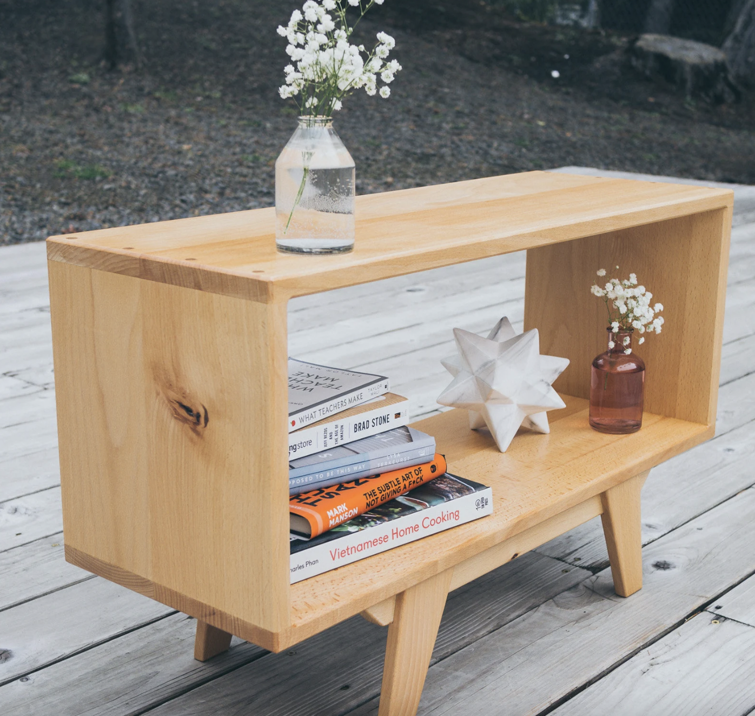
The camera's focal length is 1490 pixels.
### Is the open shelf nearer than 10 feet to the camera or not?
yep

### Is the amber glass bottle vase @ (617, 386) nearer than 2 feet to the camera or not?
nope

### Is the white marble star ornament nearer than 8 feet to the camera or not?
yep

